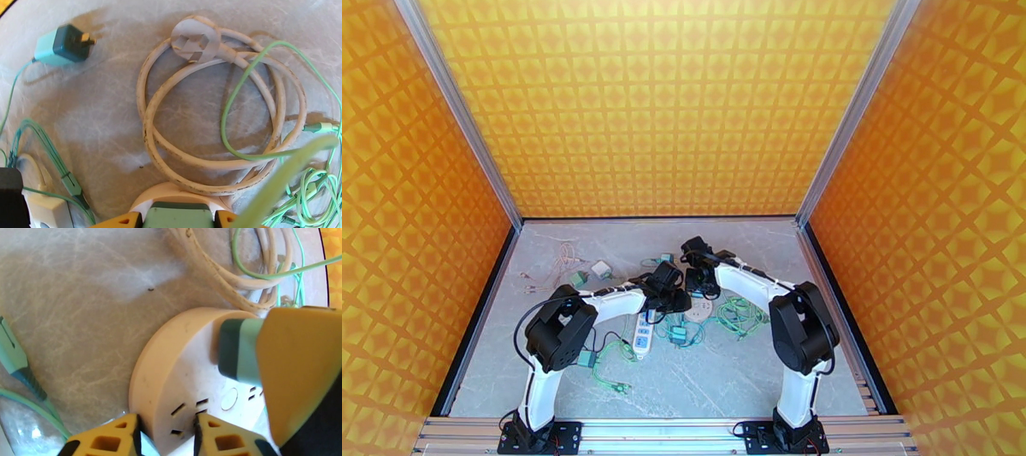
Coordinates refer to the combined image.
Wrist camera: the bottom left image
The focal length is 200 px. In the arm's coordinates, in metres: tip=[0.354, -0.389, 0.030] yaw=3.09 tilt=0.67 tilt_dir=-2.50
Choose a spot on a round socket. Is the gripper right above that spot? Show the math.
Round socket: pixel (180, 368)
Spot straight below the gripper: (168, 418)
Error right in the picture ≈ 0.001 m
Error up in the picture ≈ 0.029 m
Picture right, in the arm's axes = (cos(yaw), sin(yaw)) = (cos(3.09), sin(3.09)) = (-0.999, 0.052)
Picture up, in the arm's axes = (-sin(yaw), cos(yaw)) = (-0.052, -0.999)
Move = error right × picture right + error up × picture up = 0.001 × (-0.999, 0.052) + 0.029 × (-0.052, -0.999) = (-0.003, -0.029) m
Goal = tip + move = (0.354, -0.389) + (-0.003, -0.029) = (0.351, -0.418) m
Length of the move = √((-0.003)² + (-0.029)²) = 0.029 m
Lined up (within 0.02 m)? 0.029 ≥ 0.02, so no
